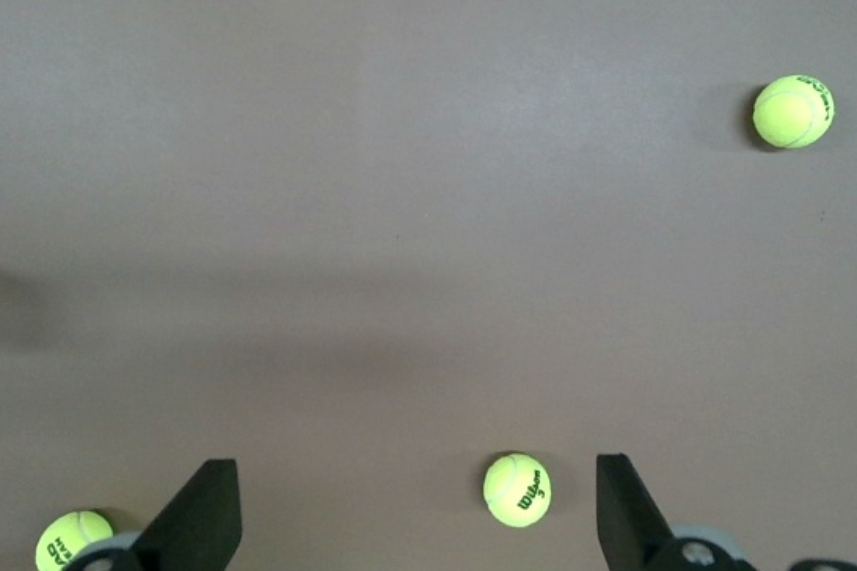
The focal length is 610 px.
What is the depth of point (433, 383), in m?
0.639
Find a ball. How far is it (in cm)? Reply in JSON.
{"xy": [795, 107], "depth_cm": 54.6}
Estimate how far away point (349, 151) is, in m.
0.607
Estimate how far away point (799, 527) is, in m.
0.659
